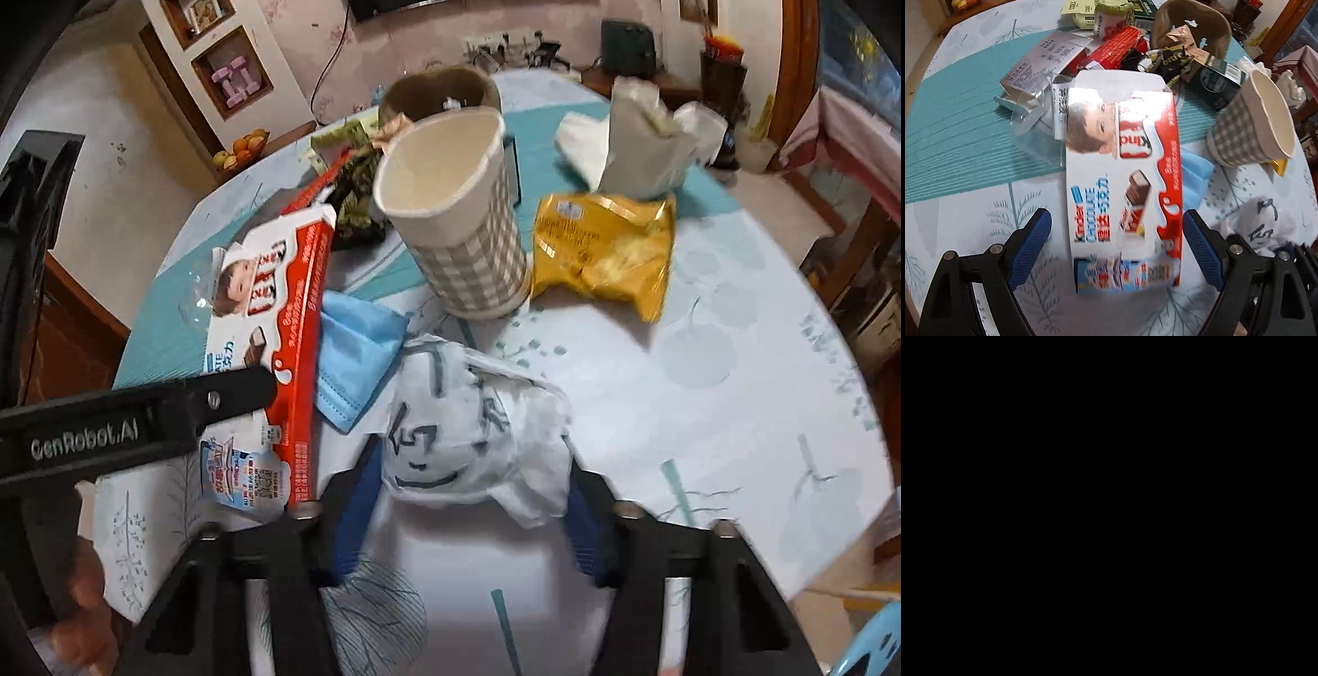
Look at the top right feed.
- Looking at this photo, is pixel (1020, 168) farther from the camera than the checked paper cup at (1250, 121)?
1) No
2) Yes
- 2
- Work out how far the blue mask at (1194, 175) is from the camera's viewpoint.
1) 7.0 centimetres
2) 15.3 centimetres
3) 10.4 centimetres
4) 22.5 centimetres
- 2
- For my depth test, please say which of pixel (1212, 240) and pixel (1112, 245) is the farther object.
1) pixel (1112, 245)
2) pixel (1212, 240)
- 1
